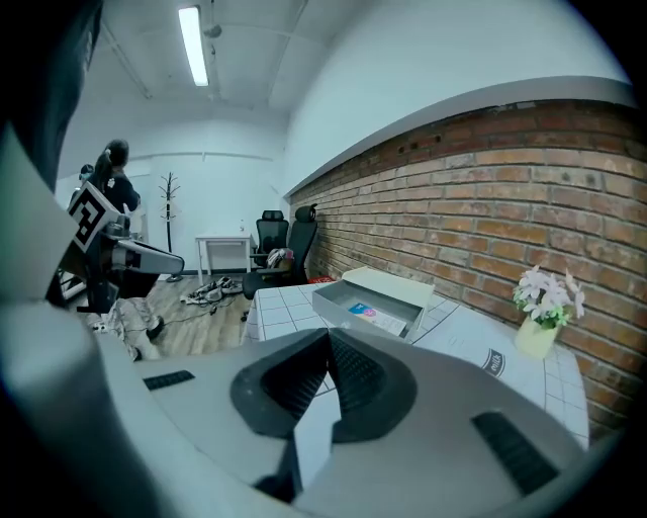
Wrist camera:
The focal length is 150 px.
How far away does the surface at (274, 170) sit from the point where this was shot?
I'd estimate 99.9 inches.
How far away does the surface at (228, 297) sit from the point where this was shot?
I'd estimate 70.3 inches.
How far away does the surface at (222, 179) sit from the point where this was shot?
I'd estimate 86.9 inches.
